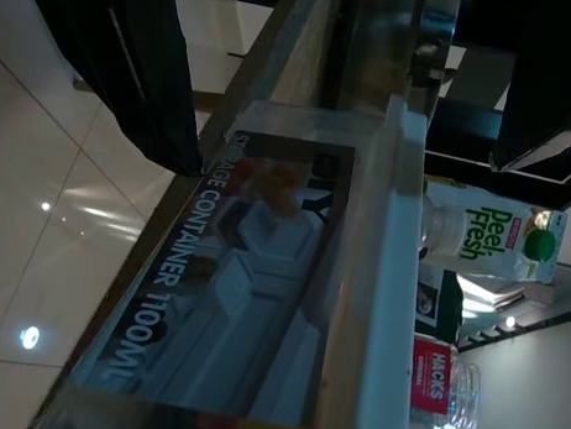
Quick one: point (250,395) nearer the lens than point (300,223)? yep
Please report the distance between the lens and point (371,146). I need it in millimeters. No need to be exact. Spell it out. one hundred thirty-four millimetres
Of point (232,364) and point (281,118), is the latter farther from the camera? yep
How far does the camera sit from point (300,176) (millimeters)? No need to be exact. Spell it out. one hundred twenty millimetres
